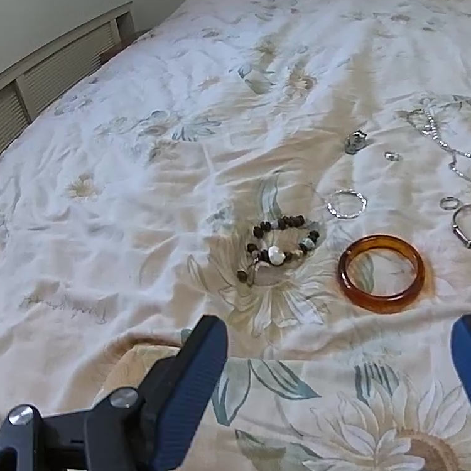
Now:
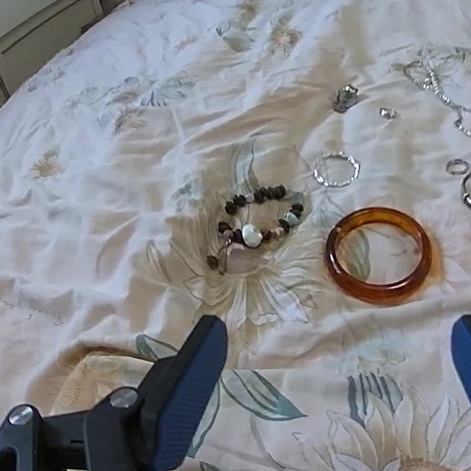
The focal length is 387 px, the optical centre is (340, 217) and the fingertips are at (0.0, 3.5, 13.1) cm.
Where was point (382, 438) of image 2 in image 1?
[382, 413]
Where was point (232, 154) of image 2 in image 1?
[258, 188]
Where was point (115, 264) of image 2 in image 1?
[157, 274]
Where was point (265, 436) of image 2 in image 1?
[287, 411]
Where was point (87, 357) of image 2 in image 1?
[135, 347]
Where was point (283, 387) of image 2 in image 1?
[302, 374]
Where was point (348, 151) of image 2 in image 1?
[357, 188]
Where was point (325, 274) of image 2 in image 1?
[337, 287]
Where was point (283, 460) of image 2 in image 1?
[302, 429]
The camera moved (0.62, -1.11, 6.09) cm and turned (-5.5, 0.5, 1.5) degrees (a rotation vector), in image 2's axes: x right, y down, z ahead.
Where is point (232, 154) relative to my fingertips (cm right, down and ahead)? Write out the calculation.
Same point in image 1: (258, 188)
Lens distortion: too large to triangulate
Depth by eye ≈ 34.1 cm
Right of the camera ≈ -9.9 cm
Down from the camera ≈ -5.8 cm
Offset = (right, down, depth) - fingertips = (-9.9, -5.8, 34.1) - (0.0, 3.5, 13.1) = (-9.9, -9.3, 21.0) cm
Would closing now pinch that exact spot? no
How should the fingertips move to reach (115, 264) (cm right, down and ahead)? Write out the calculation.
Same point in image 1: (157, 274)
Lens distortion: too large to triangulate
Depth by eye ≈ 25.5 cm
Right of the camera ≈ -17.0 cm
Down from the camera ≈ 3.5 cm
Offset = (right, down, depth) - fingertips = (-17.0, 3.5, 25.5) - (0.0, 3.5, 13.1) = (-17.0, 0.0, 12.4) cm
Would closing now pinch that exact spot? no
